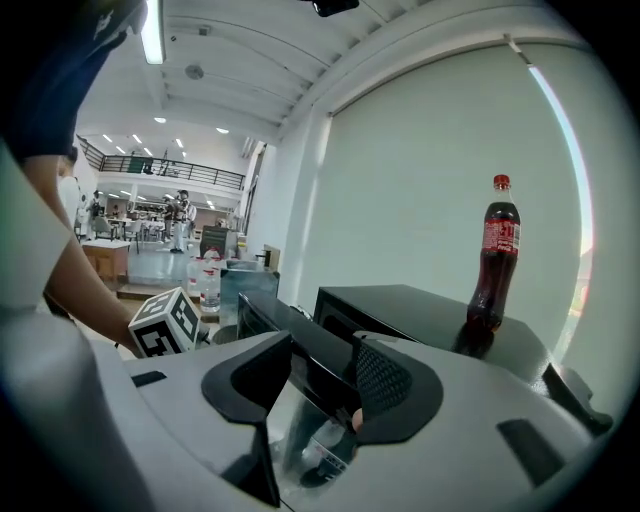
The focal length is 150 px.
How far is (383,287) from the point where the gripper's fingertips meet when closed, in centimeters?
29.4

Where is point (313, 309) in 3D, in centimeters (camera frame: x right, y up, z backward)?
(-6.1, -42.8, -123.4)

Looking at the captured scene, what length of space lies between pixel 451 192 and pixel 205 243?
276.6 centimetres

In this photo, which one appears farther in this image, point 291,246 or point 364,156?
point 291,246

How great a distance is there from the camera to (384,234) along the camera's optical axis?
0.770 m

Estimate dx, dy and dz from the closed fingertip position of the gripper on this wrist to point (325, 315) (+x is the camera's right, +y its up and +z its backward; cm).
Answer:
(1.5, -4.2, -13.8)

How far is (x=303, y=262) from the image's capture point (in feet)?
4.661

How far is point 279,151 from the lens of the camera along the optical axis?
6.325 feet

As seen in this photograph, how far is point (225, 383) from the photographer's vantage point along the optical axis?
0.161 ft

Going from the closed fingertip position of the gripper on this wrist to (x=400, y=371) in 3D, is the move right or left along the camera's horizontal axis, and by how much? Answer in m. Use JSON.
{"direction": "right", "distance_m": 0.048}

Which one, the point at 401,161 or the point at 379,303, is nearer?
the point at 379,303

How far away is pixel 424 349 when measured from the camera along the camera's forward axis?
72 millimetres

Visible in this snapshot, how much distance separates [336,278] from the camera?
1049 mm

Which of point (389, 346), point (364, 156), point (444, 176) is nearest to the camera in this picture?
point (389, 346)

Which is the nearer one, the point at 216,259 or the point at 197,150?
the point at 216,259

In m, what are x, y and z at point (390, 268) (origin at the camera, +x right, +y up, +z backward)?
(0.355, -0.050, -0.730)

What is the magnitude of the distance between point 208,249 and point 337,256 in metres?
2.079

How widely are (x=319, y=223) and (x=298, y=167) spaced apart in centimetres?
58.7

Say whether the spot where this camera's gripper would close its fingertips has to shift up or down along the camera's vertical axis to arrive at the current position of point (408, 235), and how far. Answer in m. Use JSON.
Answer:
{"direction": "up", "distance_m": 0.164}

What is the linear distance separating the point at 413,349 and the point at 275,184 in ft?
6.917

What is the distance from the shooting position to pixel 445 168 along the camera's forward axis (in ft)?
1.656

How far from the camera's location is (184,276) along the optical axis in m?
1.755

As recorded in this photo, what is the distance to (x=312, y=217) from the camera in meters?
1.370

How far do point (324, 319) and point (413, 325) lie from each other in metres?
0.139

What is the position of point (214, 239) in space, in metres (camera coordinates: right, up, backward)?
(-1.666, 0.302, -2.078)

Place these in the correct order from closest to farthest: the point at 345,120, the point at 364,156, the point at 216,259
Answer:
1. the point at 364,156
2. the point at 345,120
3. the point at 216,259

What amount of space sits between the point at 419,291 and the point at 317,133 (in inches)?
64.28
